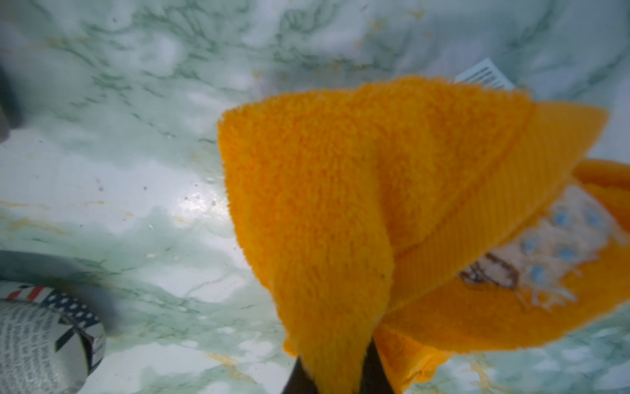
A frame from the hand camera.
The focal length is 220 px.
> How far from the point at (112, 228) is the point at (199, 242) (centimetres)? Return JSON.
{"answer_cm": 4.3}
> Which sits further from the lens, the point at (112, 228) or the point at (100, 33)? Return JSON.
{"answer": "point at (112, 228)"}
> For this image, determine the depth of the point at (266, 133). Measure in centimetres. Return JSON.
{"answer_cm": 7.0}
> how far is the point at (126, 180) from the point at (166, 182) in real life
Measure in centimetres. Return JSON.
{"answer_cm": 1.8}
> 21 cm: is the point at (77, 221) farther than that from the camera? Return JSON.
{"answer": false}
